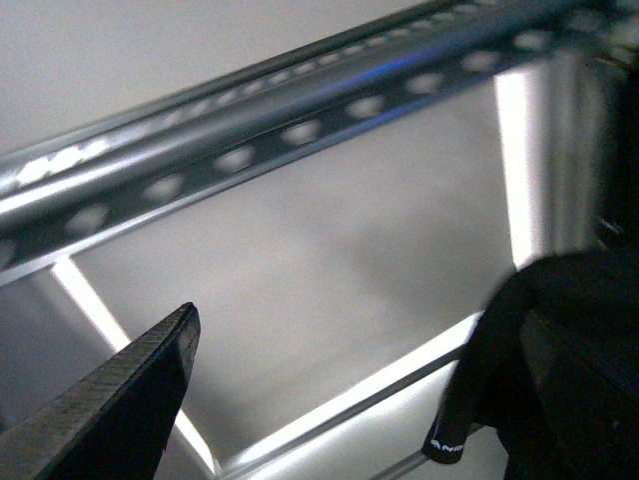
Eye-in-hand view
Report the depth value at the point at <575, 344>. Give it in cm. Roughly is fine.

8

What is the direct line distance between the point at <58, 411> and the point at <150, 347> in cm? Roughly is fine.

2

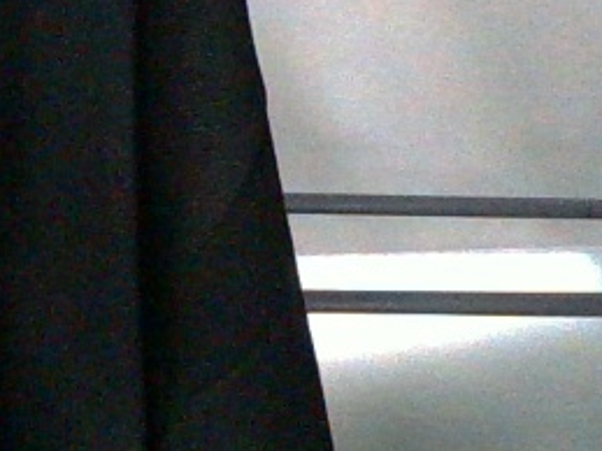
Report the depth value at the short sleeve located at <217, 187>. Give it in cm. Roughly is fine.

31

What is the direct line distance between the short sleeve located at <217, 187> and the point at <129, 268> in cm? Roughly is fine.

4

